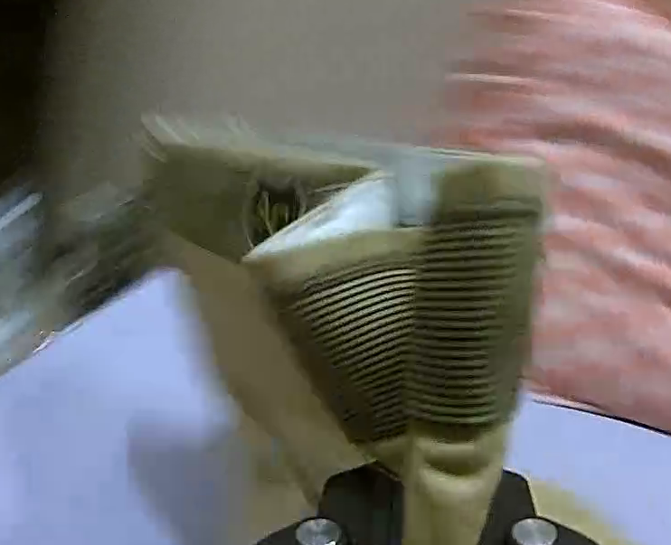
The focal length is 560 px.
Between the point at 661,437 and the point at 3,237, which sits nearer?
the point at 661,437

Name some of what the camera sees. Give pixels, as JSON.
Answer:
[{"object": "ribbed waistband", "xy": [431, 324]}]

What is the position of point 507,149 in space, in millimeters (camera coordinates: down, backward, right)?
(-111, -470, 151)

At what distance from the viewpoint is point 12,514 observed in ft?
0.720

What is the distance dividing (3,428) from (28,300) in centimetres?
45.4

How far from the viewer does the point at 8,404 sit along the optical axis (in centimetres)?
27.4

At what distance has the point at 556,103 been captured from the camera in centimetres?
45.0

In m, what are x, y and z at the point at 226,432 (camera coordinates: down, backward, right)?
(0.091, -0.310, -0.065)

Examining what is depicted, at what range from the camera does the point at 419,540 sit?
76 millimetres

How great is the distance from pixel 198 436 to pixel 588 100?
41.3cm

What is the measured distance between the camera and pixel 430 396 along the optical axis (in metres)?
0.082

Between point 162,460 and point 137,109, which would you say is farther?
point 137,109

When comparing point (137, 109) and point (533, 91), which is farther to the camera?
point (137, 109)

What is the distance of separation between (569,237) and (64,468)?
40.3 cm

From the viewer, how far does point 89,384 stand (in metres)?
0.309

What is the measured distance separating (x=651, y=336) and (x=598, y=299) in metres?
0.059

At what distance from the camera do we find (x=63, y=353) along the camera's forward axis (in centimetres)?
32.2

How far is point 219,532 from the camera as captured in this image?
0.250m
